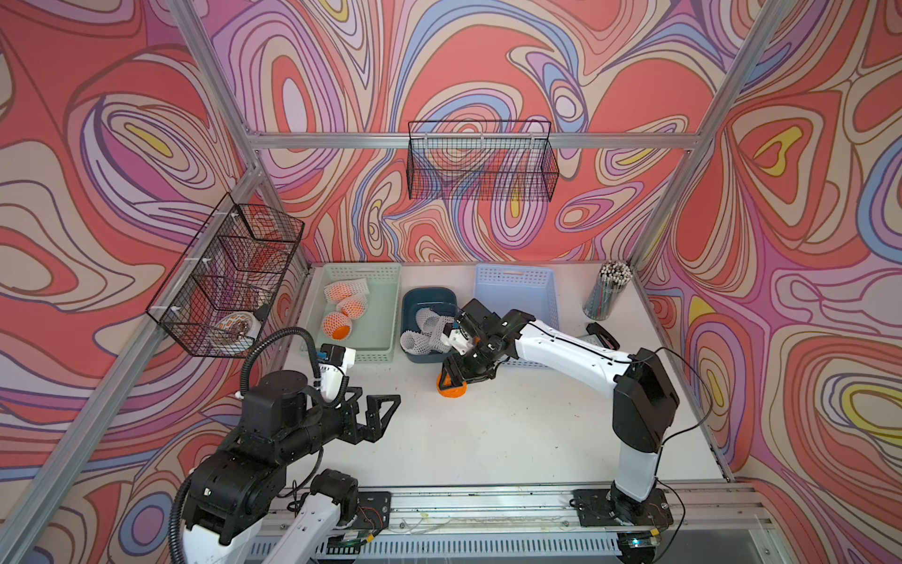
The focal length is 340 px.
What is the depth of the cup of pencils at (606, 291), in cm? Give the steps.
Edges: (591, 321), (621, 261)
True size ≈ 20.9 cm
Size in the image = √((621 − 591)² + (321 − 261)²) = 67 px
Distance from the camera = focal length × true size / size in the image = 340 × 20.9 / 67 = 106.1 cm
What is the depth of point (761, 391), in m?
0.75
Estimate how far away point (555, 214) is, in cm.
112.2
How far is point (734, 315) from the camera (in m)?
0.81
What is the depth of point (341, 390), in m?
0.48
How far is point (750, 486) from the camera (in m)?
0.78
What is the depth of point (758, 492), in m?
0.77
